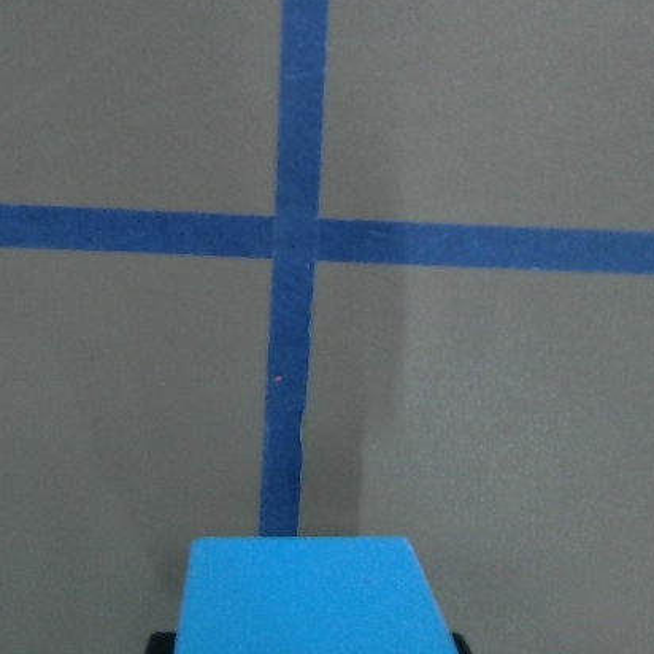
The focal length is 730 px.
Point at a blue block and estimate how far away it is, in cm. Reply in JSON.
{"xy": [307, 591], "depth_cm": 13.9}
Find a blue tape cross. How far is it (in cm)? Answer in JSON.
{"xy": [297, 234], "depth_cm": 16.8}
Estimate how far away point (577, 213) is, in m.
0.166
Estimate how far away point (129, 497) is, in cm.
18.1
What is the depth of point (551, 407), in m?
0.176
